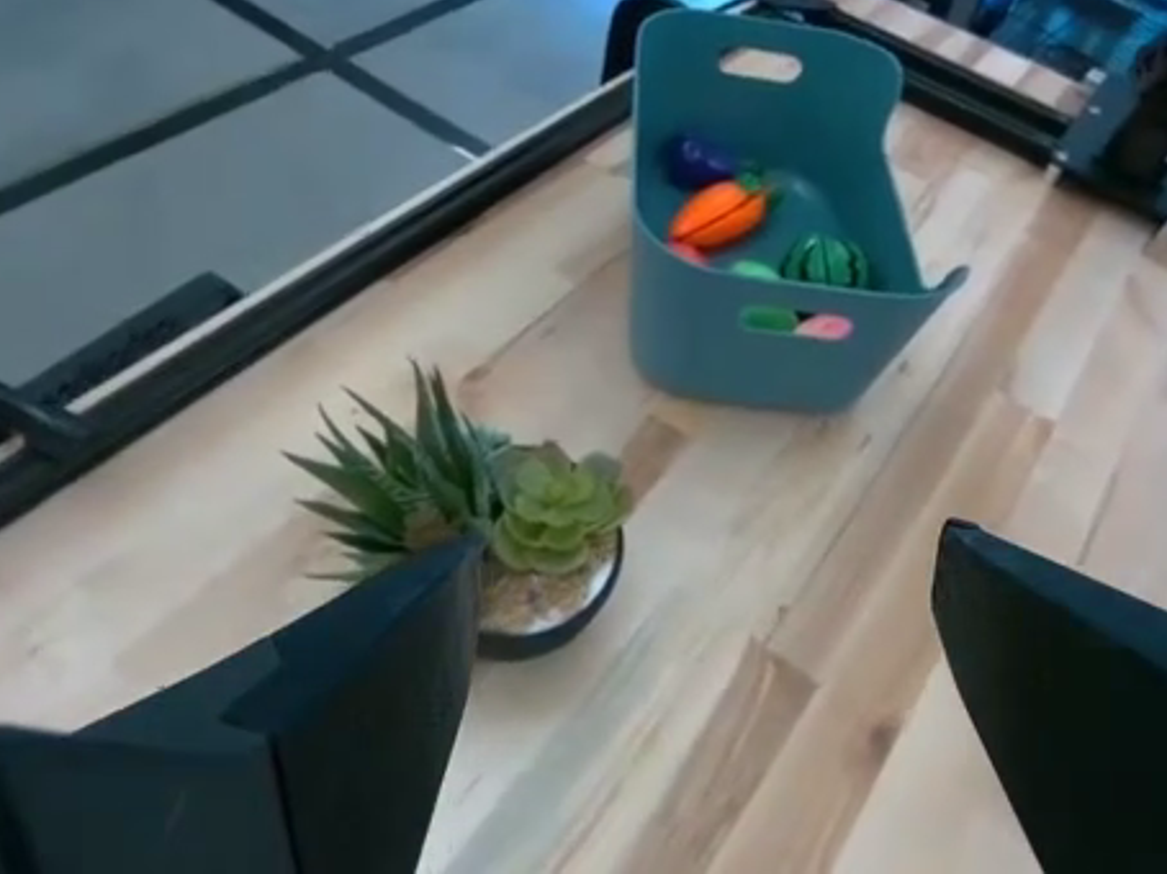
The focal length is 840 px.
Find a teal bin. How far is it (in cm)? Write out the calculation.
Position in the image: (803, 127)
Edges: (635, 209), (902, 215)
Apparent span = √((902 − 635)² + (215 − 209)²) = 267 px
True span ≈ 18.9 cm
Distance = focal length × true span ÷ apparent span = 840 × 18.9 ÷ 267 = 59.5 cm
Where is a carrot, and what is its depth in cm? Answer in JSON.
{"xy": [723, 214], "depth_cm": 58.3}
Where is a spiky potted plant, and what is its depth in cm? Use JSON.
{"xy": [430, 479], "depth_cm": 33.3}
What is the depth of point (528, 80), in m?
2.27
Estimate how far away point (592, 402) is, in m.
0.51
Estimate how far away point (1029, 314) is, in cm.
61.7
